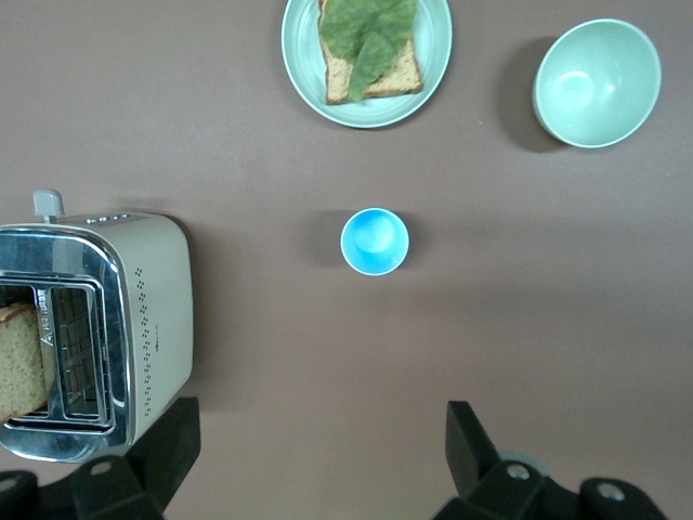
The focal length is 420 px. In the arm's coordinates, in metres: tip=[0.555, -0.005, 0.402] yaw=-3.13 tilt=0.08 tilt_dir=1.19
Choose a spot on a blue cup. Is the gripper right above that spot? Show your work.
Blue cup: at (374, 235)
Where the gripper would land: (351, 261)
Offset right in the picture ≈ 0.030 m
Offset up in the picture ≈ 0.037 m
Picture right, in the arm's axes = (cos(yaw), sin(yaw)) = (cos(-3.13), sin(-3.13)) = (-1.000, -0.012)
Picture up, in the arm's axes = (-sin(yaw), cos(yaw)) = (0.012, -1.000)
Move = offset right × picture right + offset up × picture up = 0.030 × (-1.000, -0.012) + 0.037 × (0.012, -1.000) = (-0.030, -0.037) m
New position = tip + move = (0.555, -0.005) + (-0.030, -0.037) = (0.525, -0.042) m
Length of the move = √((-0.030)² + (-0.037)²) = 0.048 m
Lined up (within 0.02 m)? 0.048 ≥ 0.02, so no
